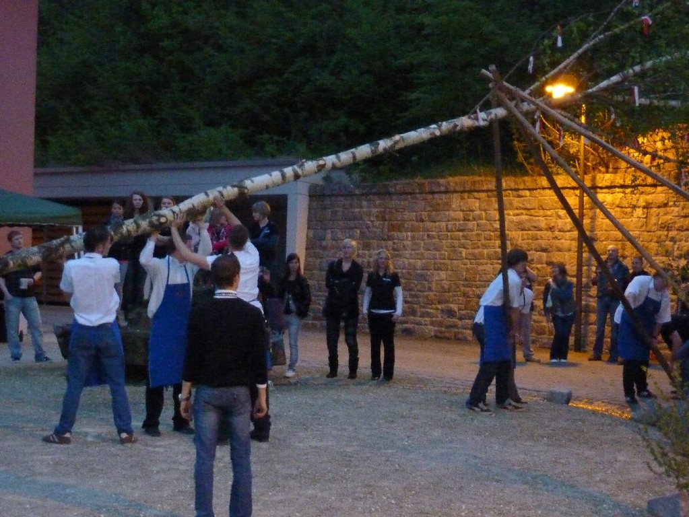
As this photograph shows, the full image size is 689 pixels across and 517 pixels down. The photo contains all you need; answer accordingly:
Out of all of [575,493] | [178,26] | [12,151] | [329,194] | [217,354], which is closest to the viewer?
[217,354]

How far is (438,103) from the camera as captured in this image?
20.8 meters

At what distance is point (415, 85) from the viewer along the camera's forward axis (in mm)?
23000

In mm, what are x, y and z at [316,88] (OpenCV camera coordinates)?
(-724, -4461, 24750)

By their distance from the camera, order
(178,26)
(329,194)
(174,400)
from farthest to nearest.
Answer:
(178,26)
(329,194)
(174,400)

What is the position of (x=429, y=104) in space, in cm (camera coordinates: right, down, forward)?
(188, -343, 2091)

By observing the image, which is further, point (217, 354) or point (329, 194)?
point (329, 194)

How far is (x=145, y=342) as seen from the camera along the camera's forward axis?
34.5ft

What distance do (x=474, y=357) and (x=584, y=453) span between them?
24.0ft

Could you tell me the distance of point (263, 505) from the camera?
20.1ft

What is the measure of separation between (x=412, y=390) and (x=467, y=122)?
3909mm

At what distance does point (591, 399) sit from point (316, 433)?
455 centimetres

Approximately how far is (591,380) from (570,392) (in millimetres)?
2037

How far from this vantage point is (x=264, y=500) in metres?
6.23

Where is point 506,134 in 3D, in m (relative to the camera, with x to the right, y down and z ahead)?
(3.53, -2.70, 20.52)

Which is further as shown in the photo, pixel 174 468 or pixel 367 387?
pixel 367 387

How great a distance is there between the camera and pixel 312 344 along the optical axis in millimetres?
16594

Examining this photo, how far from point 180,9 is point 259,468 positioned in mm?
23948

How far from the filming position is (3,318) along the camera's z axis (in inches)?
606

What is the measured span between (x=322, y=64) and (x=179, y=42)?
624cm

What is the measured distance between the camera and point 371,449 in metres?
7.87

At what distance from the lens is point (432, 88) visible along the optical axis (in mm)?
20922

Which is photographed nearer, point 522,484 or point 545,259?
point 522,484
